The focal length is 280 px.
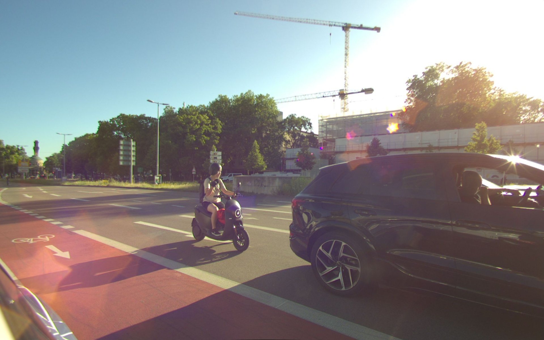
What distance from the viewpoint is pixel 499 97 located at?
45.4 m

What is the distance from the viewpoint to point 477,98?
152 feet

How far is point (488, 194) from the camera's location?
10.6ft

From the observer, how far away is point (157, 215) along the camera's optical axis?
1017 centimetres

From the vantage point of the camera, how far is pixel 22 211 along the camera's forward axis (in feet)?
38.8

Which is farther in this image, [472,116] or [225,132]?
[225,132]

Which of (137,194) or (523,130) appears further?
(523,130)

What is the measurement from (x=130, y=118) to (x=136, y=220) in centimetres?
7398

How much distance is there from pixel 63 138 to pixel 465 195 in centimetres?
5931

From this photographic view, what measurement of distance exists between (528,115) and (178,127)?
68848 millimetres

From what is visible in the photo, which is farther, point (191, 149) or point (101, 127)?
point (101, 127)

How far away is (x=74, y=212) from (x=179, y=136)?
54.3m

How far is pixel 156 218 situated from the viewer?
955 centimetres

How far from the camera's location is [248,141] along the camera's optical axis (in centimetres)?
7551

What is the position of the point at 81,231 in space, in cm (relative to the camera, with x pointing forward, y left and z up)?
(733, 484, -158)

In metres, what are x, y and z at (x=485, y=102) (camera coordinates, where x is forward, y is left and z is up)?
(45.29, -34.92, 10.42)

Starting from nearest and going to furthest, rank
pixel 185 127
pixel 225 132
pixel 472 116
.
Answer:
pixel 472 116 < pixel 185 127 < pixel 225 132

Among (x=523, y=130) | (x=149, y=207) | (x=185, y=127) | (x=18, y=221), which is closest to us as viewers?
(x=18, y=221)

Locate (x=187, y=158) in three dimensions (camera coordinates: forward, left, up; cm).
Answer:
(6145, 1753, 223)

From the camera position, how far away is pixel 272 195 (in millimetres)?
16590

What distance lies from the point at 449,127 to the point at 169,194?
4801 centimetres

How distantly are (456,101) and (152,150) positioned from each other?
6209cm

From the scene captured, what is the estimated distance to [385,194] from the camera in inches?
121
